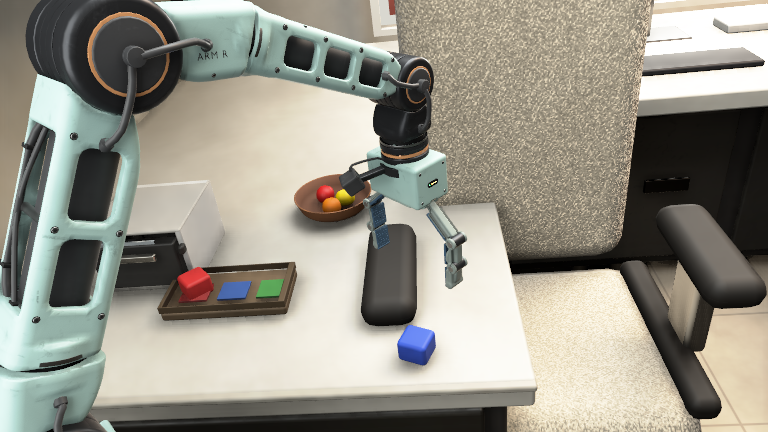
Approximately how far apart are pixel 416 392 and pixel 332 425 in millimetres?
161

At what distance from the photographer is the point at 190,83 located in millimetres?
2349

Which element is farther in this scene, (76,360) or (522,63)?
(522,63)

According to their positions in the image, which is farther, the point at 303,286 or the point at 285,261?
the point at 285,261

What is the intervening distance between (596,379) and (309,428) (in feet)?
1.832

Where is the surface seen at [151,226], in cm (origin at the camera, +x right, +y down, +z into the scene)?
(-44.8, 2.0, 113.6)

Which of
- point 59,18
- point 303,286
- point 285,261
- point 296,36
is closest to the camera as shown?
point 59,18

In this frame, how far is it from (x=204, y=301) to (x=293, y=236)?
27.0 cm

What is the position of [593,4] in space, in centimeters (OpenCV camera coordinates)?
(39.3, -39.7, 110.7)

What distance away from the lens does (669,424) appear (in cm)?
105.6

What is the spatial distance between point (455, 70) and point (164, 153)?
1.009 metres

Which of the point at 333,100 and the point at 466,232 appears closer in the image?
the point at 466,232

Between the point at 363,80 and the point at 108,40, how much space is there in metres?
0.292

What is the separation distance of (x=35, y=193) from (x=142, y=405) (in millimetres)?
573

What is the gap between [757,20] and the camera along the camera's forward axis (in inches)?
84.45

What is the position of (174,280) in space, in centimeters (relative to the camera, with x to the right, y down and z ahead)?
(-41.1, 12.7, 115.8)

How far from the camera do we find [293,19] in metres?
3.024

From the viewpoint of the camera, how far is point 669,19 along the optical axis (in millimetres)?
2389

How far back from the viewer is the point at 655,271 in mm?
2274

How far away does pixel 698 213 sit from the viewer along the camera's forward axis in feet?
3.722

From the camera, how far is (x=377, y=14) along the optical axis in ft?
9.468

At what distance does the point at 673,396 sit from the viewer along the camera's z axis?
1.087 meters

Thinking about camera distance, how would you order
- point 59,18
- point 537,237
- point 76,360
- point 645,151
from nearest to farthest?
point 59,18
point 76,360
point 537,237
point 645,151
